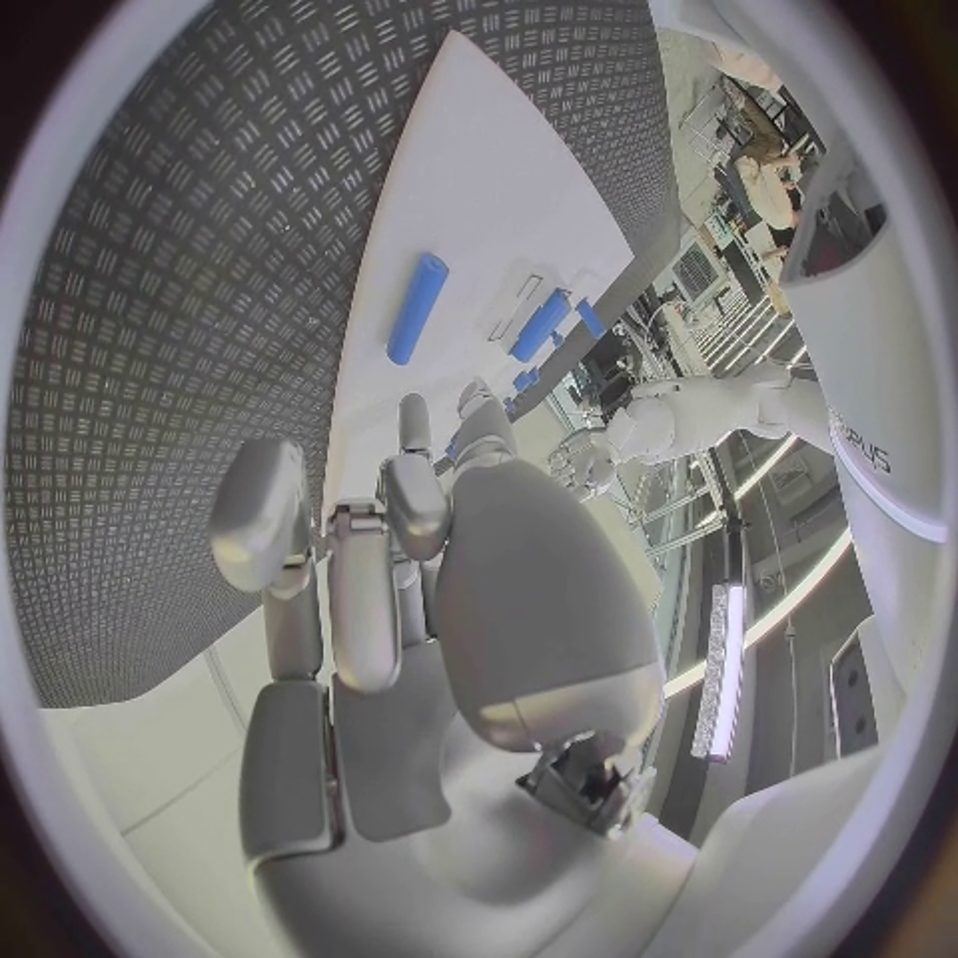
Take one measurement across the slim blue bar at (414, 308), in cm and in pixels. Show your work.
True size: about 4.9 cm
Edges: (391, 359), (437, 258)
Apparent size = sqrt((437 - 391)^2 + (359 - 258)^2) = 111 px
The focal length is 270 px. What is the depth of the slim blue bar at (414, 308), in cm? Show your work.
Distance = focal length * true size / apparent size = 270 * 4.9 / 111 = 11.9 cm
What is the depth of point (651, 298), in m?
0.619
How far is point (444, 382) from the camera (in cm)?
22.7
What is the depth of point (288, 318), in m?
0.090
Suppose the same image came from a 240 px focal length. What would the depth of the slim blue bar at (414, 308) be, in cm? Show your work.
Distance = focal length * true size / apparent size = 240 * 4.9 / 111 = 10.6 cm
